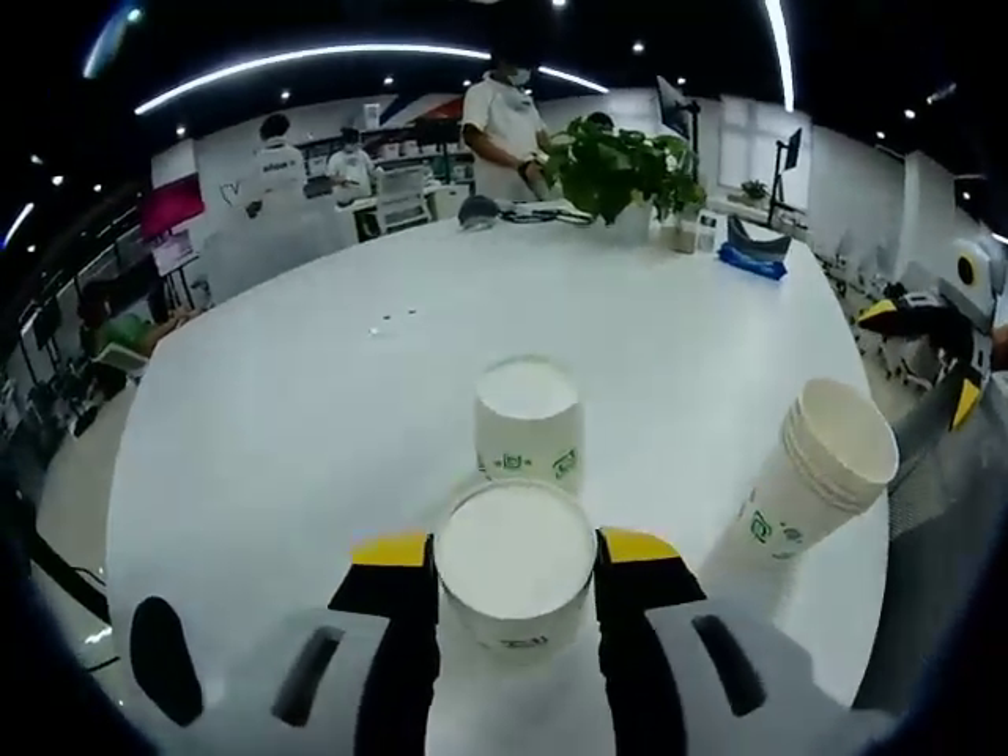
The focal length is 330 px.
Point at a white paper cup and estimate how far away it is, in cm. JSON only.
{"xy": [529, 426], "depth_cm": 14.8}
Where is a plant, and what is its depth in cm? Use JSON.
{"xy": [607, 169], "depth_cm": 56.8}
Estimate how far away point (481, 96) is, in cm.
113.3
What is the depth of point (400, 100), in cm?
385.4
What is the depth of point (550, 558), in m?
0.092
